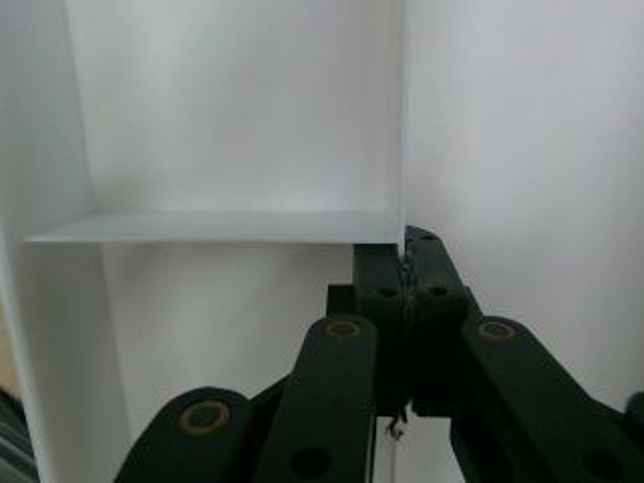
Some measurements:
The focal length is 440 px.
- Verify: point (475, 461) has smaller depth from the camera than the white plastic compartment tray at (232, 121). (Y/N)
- Y.
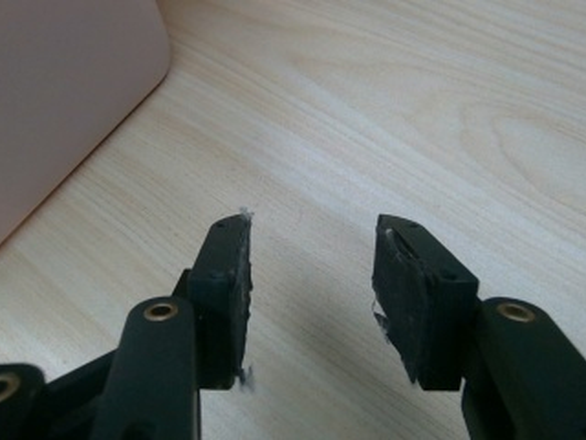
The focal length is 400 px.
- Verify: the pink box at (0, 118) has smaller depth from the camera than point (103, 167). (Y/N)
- Y.
